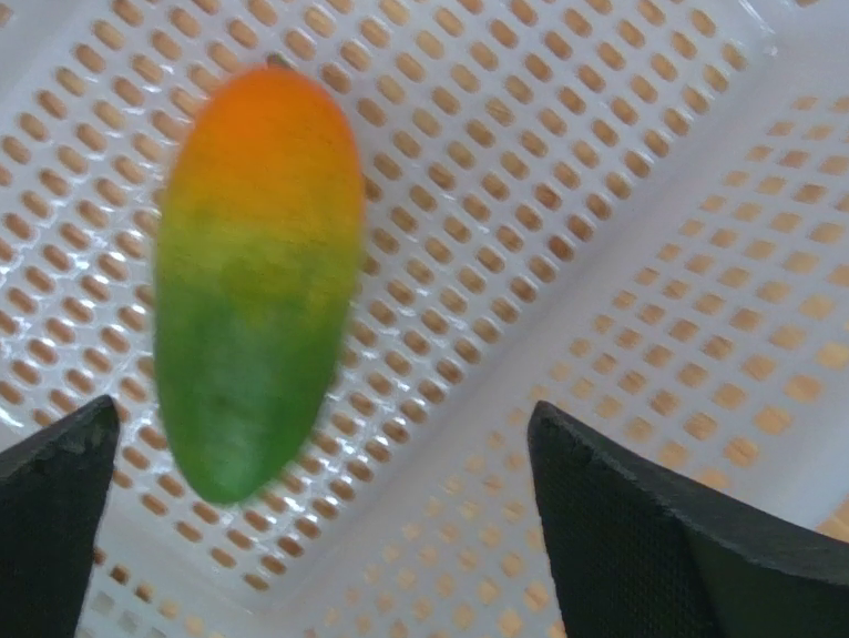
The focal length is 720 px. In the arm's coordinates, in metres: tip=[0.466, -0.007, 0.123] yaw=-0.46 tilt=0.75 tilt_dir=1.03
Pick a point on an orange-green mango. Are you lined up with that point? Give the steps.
Orange-green mango: pixel (259, 256)
Where the gripper would land if lowered vertically: (311, 376)
Gap right in the picture ≈ -0.013 m
Gap up in the picture ≈ 0.031 m
Picture right, in the arm's axes = (cos(yaw), sin(yaw)) = (cos(-0.46), sin(-0.46)) = (0.896, -0.444)
Picture up, in the arm's axes = (-sin(yaw), cos(yaw)) = (0.444, 0.896)
Move = gap right × picture right + gap up × picture up = -0.013 × (0.896, -0.444) + 0.031 × (0.444, 0.896) = (0.002, 0.034) m
Goal = tip + move = (0.466, -0.007) + (0.002, 0.034) = (0.468, 0.027) m
Distance to move = √(0.002² + 0.034²) = 0.034 m
Lined up (within 0.02 m)? 0.034 ≥ 0.02, so no
